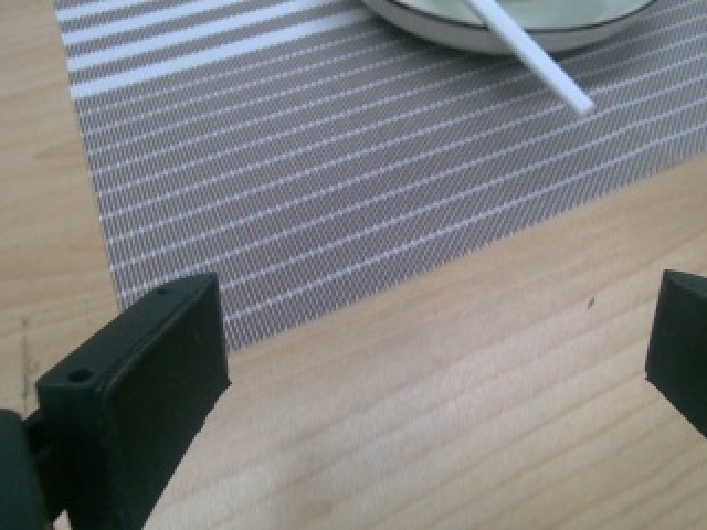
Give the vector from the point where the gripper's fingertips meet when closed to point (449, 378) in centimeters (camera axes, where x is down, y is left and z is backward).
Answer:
(3.0, -1.4, -4.3)

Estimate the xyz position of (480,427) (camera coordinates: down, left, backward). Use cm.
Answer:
(5.1, -4.0, -14.7)

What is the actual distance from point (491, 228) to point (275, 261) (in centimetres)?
8.4

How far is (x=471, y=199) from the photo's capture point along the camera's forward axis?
0.191m

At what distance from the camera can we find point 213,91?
0.759 feet

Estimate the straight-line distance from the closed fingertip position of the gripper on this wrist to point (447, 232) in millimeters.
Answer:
77

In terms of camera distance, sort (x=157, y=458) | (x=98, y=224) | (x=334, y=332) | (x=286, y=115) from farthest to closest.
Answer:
1. (x=286, y=115)
2. (x=98, y=224)
3. (x=334, y=332)
4. (x=157, y=458)

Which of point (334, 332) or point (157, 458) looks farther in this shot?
point (334, 332)

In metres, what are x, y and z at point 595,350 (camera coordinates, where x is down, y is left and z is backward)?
(0.029, -0.082, -0.157)

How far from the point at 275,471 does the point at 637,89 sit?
23.0cm

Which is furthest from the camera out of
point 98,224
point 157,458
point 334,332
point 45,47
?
point 45,47

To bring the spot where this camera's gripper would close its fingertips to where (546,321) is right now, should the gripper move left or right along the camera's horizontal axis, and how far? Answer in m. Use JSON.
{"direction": "right", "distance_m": 0.050}

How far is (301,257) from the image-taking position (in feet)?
0.596

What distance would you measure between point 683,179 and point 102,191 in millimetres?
242

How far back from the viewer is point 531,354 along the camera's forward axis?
15.7 centimetres

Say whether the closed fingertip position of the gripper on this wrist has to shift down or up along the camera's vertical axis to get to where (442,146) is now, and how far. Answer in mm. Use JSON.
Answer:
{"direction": "up", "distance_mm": 59}

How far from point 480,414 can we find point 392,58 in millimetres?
177

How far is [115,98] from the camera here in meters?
0.232

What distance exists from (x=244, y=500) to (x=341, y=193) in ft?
0.378

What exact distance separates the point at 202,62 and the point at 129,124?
5.0cm

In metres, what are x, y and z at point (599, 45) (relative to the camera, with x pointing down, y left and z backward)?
(-0.114, -0.128, -0.238)

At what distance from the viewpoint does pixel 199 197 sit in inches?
7.83

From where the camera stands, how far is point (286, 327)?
0.550 ft

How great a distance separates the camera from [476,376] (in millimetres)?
155

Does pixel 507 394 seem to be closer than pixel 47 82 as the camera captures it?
Yes

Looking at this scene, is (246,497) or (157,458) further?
(246,497)

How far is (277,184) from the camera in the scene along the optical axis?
0.658 feet
